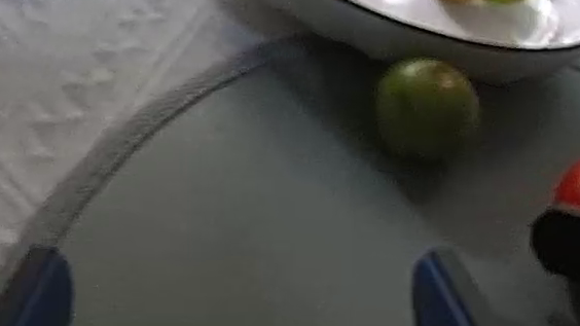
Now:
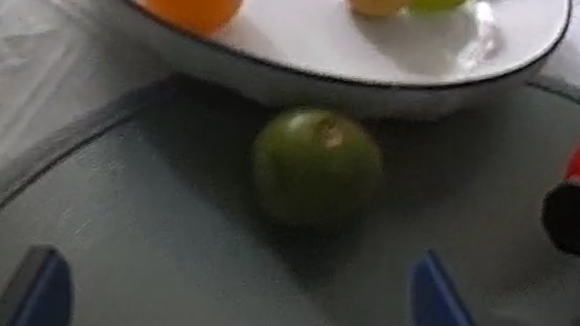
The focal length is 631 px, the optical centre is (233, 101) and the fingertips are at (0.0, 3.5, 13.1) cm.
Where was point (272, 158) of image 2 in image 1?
[395, 94]
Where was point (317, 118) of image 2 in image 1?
[432, 65]
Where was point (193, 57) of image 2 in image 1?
[325, 14]
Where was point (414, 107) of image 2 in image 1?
[496, 69]
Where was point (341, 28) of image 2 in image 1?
[431, 6]
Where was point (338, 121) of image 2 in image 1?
[449, 69]
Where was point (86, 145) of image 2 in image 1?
[226, 85]
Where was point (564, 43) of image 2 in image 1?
out of view
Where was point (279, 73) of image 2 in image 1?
[399, 28]
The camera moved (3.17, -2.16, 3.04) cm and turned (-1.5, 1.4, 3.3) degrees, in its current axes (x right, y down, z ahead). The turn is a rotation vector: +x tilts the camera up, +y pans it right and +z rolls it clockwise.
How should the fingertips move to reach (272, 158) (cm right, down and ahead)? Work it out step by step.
Match in image 1: (395, 94)
Lens distortion: small
With the camera's turn undone = (395, 94) rotated by (1.5, -1.4, -3.3) degrees = (378, 69)
Disparity in x = 378 - 272 = 106 px
Pixels from centre = 378 - 233 = 145 px
Depth = (focal length × move right - pixels from centre × move ahead) / disparity = (631 × 3.17 - 145 × 3.04) / 106 = (2000.27 - 440.8) / 106 = 1559.47 / 106 = 14.7 cm
Right of the camera = (x - centre x) × depth / focal length = (272 - 233) × 14.7 / 631 = 0.9 cm
Down from the camera = (y - centre y) × depth / focal length = (158 - 101) × 14.7 / 631 = 1.3 cm
From the fingertips = (right, down, depth) - fingertips = (0.9, 1.3, 14.7) - (0.0, 3.5, 13.1) = (0.9, -2.2, 1.6) cm
Would closing now pinch that exact spot? no
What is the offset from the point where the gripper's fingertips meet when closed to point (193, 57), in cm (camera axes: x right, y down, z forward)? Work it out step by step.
Match in image 1: (325, 14)
Lens distortion: small
With the camera's turn undone = (325, 14) rotated by (1.5, -1.4, -3.3) degrees = (304, -7)
Disparity in x = 304 - 193 = 111 px
Pixels from centre = 304 - 233 = 71 px
Depth = (focal length × move right - pixels from centre × move ahead) / disparity = (631 × 3.17 - 71 × 3.04) / 111 = (2000.27 - 215.84) / 111 = 1784.43 / 111 = 16.1 cm
Right of the camera = (x - centre x) × depth / focal length = (193 - 233) × 16.1 / 631 = -1.0 cm
Down from the camera = (y - centre y) × depth / focal length = (57 - 101) × 16.1 / 631 = -1.1 cm
From the fingertips = (right, down, depth) - fingertips = (-1.0, -1.1, 16.1) - (0.0, 3.5, 13.1) = (-1.0, -4.6, 3.0) cm
Would closing now pinch that exact spot? no
